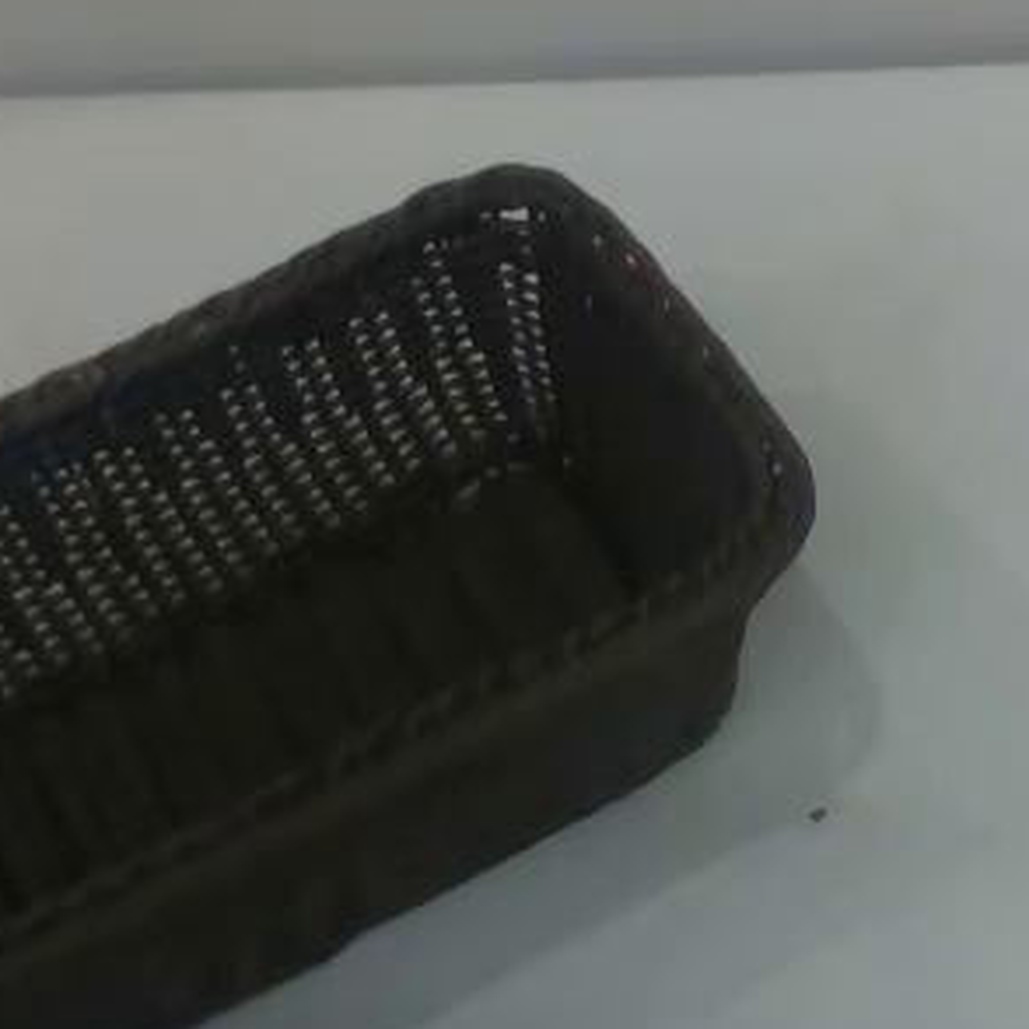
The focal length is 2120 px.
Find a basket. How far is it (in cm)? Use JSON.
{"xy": [194, 659], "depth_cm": 64.5}
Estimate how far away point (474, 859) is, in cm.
58.1
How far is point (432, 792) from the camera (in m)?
0.525
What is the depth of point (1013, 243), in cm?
70.0
